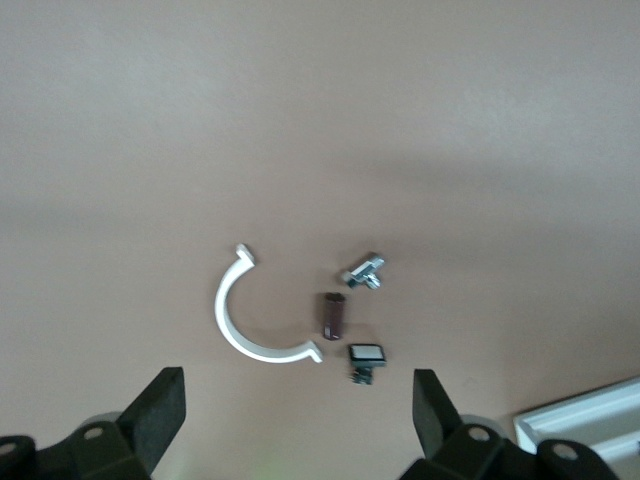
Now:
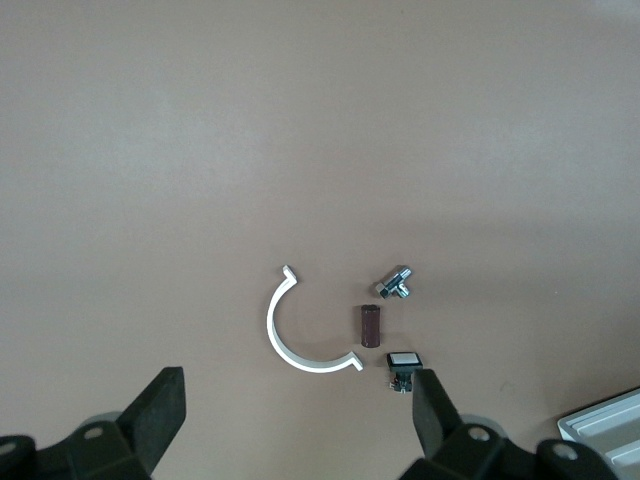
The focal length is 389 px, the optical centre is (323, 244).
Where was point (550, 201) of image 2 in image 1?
[544, 192]
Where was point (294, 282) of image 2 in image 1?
[251, 264]
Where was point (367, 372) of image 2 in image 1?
[326, 364]
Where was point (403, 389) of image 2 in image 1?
[362, 382]
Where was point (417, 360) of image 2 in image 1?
[380, 354]
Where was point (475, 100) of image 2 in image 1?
[478, 66]
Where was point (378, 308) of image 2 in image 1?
[343, 298]
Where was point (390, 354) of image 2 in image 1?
[352, 346]
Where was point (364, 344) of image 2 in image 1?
[325, 335]
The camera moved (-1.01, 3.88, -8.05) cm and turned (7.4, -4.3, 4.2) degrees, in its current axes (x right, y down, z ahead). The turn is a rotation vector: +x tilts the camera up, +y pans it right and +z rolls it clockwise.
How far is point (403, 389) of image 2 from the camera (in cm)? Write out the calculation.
Same point in image 1: (362, 382)
Lens distortion: small
With the camera's turn undone = (362, 382) rotated by (-7.4, 4.3, -4.2) degrees = (408, 439)
Disparity in y = 439 - 389 = 50 px
Pixels from centre = 439 - 244 = 195 px
Depth = (focal length · move down - pixels from centre · move ahead) / disparity = (389 · 3.88 - 195 · (-8.05)) / 50 = (1509.32 - (-1569.75)) / 50 = 3079.07 / 50 = 61.6 cm
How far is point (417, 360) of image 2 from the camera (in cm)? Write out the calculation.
Same point in image 1: (380, 354)
Lens distortion: small
With the camera's turn undone = (380, 354) rotated by (-7.4, 4.3, -4.2) degrees = (424, 407)
Disparity in y = 407 - 360 = 47 px
Pixels from centre = 407 - 244 = 163 px
Depth = (focal length · move down - pixels from centre · move ahead) / disparity = (389 · 3.88 - 163 · (-8.05)) / 47 = (1509.32 - (-1312.15)) / 47 = 2821.47 / 47 = 60.0 cm
